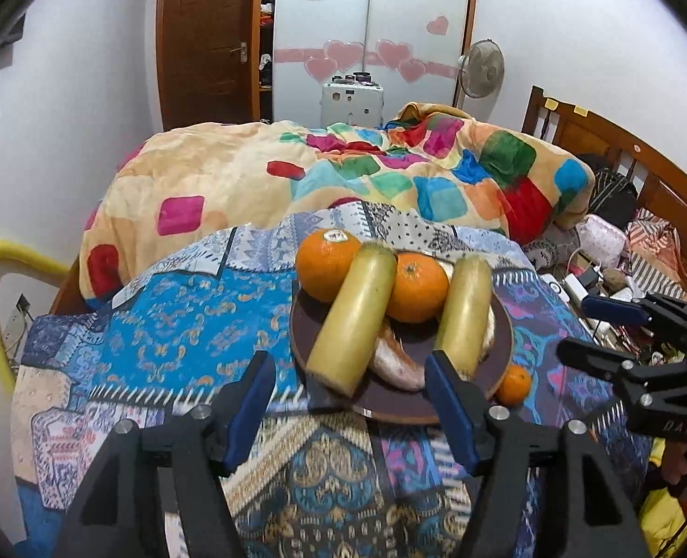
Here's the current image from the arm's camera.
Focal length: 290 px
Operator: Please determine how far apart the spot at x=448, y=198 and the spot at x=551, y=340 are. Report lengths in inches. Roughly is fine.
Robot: Close to 15 in.
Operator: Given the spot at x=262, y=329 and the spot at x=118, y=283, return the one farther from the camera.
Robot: The spot at x=118, y=283, I'd say.
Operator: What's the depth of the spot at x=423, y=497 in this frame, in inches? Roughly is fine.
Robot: I'd estimate 6 in.
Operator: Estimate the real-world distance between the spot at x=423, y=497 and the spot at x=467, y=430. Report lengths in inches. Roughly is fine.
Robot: Somewhere around 5 in.
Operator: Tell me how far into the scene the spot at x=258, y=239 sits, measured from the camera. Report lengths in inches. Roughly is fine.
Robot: Around 17 in.
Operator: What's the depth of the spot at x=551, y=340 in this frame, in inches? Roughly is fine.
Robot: Roughly 9 in.
